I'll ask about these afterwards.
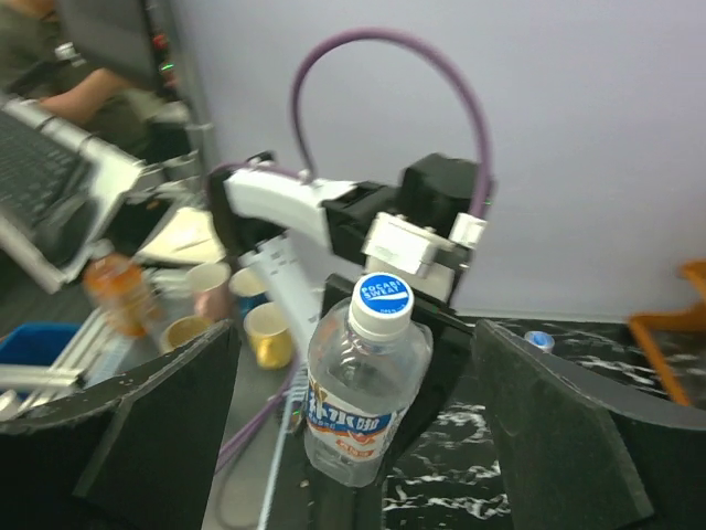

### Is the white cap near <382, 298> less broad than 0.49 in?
Nope

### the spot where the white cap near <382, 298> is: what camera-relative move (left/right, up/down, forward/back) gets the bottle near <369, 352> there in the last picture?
Right: 0.3 in / up: 1.1 in / back: 0.3 in

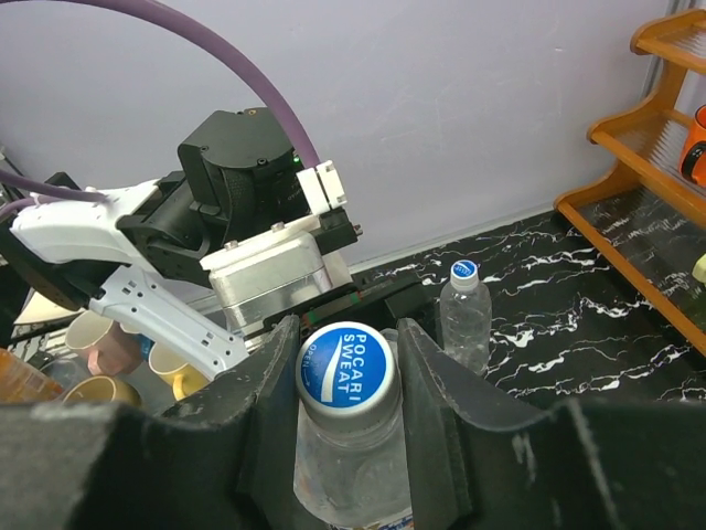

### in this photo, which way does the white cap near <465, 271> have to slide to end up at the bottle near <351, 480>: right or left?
Left

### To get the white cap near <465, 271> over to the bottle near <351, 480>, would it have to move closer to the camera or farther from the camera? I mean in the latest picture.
Closer

